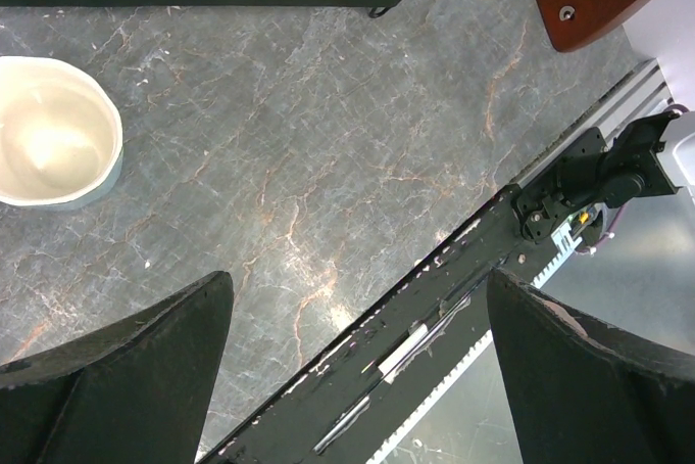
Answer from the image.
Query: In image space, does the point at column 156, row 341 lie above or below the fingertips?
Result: Below
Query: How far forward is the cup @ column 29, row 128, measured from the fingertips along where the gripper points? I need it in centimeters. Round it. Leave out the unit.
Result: 17
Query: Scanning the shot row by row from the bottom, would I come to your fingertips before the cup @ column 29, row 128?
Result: Yep
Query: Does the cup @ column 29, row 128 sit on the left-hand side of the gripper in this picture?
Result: Yep
